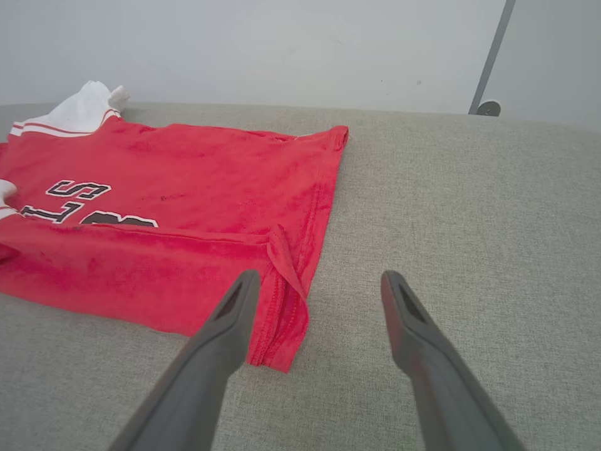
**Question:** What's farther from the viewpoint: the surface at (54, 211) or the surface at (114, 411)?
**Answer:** The surface at (54, 211).

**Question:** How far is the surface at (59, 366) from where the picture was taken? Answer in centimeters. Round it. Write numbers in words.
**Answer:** Twenty-two centimetres.

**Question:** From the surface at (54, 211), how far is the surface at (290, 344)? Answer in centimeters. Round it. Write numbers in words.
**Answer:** Twenty-seven centimetres.

